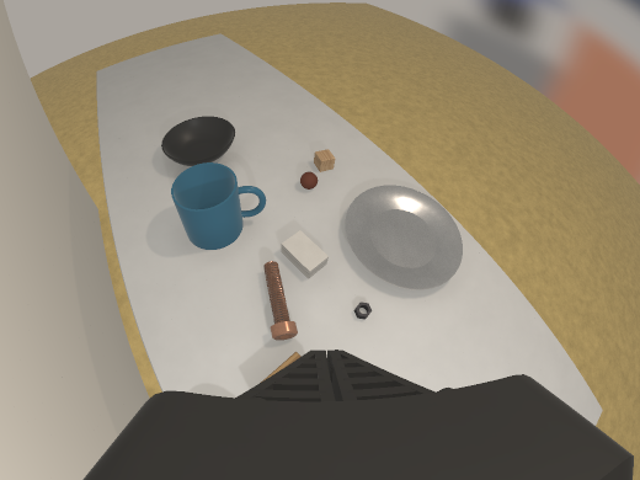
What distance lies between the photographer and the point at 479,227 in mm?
1409

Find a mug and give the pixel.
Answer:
(207, 193)

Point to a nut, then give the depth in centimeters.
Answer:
(360,314), 36.9 centimeters

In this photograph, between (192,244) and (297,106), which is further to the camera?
(297,106)

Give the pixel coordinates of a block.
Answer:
[304, 254]

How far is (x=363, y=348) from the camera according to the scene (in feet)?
1.162

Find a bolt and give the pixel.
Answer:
(278, 304)

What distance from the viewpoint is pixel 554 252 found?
1.380m

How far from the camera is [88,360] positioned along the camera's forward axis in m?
0.533

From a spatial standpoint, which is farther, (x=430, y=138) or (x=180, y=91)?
(x=430, y=138)

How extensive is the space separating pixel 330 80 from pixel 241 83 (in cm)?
168.4

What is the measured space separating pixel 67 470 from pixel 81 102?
2722mm

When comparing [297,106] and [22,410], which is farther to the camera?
[297,106]

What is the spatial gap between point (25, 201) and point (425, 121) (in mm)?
2216

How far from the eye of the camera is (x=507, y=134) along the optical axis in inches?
80.68

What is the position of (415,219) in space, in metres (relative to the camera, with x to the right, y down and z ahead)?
(0.159, -0.032, 0.478)

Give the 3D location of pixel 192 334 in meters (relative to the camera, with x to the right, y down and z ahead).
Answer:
(-0.156, 0.120, 0.336)

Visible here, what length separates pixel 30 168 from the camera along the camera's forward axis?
0.537 meters

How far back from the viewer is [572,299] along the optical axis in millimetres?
1212

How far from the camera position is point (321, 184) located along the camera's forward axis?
1.657 ft

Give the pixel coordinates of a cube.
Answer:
(324, 160)

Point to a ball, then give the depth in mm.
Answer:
[309, 180], 471 mm

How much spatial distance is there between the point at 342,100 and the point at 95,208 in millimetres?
1714
